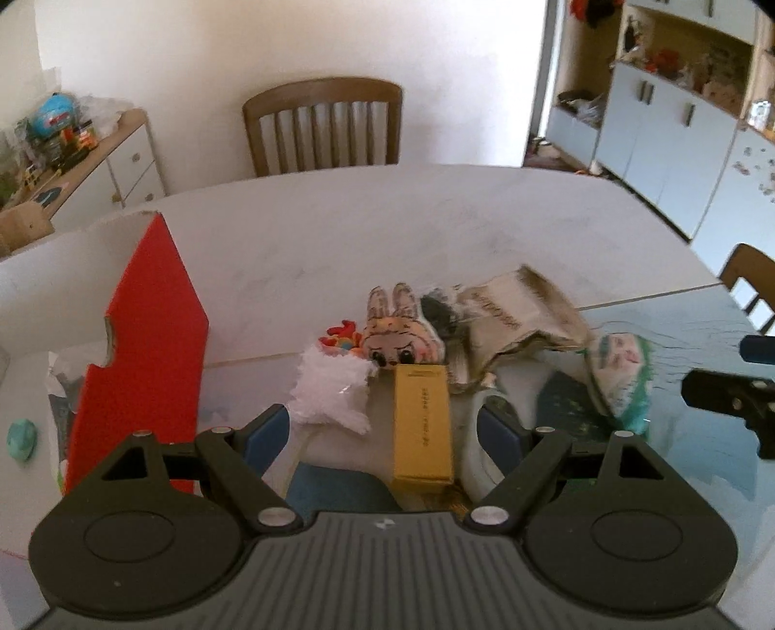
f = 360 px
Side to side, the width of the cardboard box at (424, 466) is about 3.0 centimetres.
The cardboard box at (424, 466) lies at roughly 17.1 centimetres from the camera.
